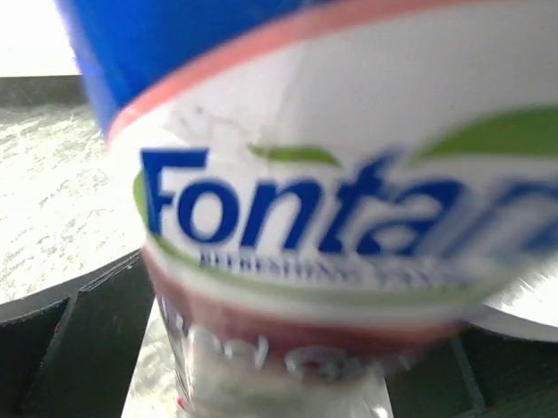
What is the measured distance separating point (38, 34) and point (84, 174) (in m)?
0.123

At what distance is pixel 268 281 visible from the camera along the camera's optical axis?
0.063 meters

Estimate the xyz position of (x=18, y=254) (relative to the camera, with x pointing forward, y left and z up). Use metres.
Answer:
(0.231, 0.175, -0.031)

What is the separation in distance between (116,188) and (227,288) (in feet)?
0.801

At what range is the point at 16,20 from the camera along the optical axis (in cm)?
27.1

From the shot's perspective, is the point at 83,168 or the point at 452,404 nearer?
the point at 452,404

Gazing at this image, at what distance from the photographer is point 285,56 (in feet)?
0.142

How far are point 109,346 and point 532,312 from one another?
270 mm

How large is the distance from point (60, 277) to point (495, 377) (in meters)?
0.244

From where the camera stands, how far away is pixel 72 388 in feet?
0.280

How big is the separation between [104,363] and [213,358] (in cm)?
4.2

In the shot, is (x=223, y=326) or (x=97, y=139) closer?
(x=223, y=326)

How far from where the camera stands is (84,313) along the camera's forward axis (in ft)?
0.296

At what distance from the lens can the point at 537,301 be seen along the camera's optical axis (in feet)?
0.817

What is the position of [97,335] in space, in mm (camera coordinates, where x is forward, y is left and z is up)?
(96, 51, -36)

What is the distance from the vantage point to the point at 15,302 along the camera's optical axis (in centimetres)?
8.5

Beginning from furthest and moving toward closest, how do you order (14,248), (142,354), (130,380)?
1. (14,248)
2. (142,354)
3. (130,380)

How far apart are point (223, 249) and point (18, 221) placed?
25.7 centimetres

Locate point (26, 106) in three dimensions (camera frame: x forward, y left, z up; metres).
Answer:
(0.326, 0.239, 0.097)

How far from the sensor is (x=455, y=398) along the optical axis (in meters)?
0.074

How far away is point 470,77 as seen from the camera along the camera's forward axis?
0.042 meters

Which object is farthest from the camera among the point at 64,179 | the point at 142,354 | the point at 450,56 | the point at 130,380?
the point at 64,179
